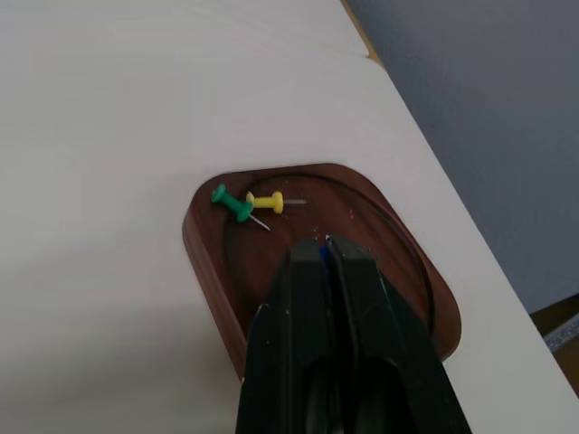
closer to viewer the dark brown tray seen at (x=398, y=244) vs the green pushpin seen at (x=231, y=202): green pushpin
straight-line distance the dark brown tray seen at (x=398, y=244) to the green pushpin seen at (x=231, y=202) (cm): 8.7
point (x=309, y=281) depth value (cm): 7.1
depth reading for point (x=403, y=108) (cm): 29.1
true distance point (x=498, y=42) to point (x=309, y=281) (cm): 36.0
